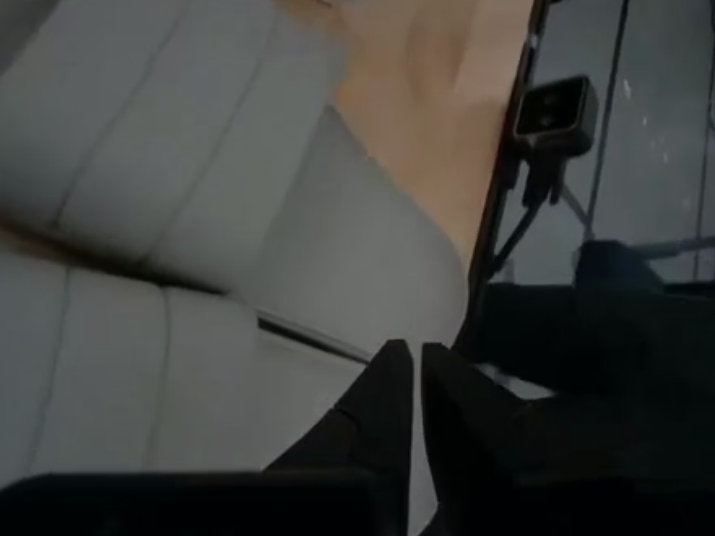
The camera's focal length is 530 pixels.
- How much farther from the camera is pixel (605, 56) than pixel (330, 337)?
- Around 223.9 centimeters
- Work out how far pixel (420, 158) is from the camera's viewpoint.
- Around 29.7 centimeters
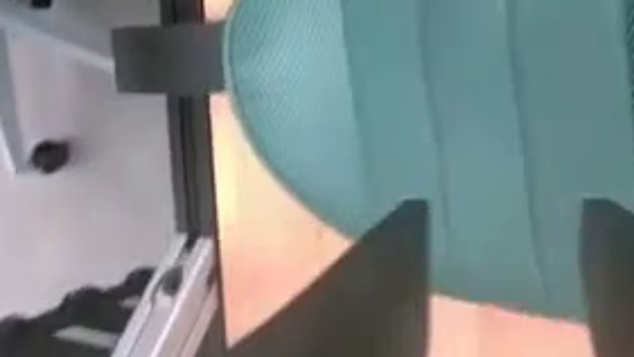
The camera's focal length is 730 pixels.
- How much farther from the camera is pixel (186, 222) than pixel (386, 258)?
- Around 21.0 centimeters
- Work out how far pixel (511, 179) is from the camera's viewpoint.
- Around 15.5 centimeters
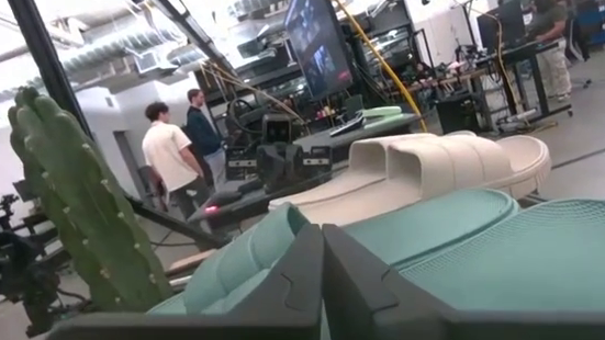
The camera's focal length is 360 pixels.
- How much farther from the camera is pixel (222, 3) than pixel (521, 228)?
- Around 444.4 centimeters
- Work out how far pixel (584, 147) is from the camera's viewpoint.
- Around 297.5 centimeters
